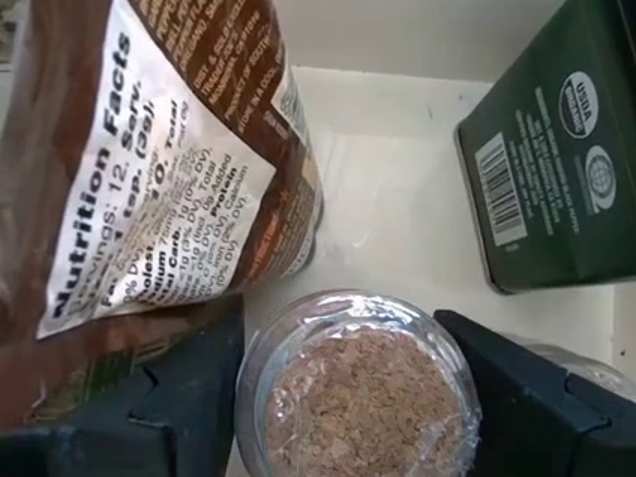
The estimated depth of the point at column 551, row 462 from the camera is 0.06 meters.
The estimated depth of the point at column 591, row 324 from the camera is 0.16 meters.
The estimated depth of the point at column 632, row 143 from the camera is 0.09 meters.
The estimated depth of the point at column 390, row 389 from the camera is 0.07 meters.
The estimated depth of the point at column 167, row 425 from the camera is 0.06 meters.
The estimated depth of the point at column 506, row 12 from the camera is 0.17 meters.
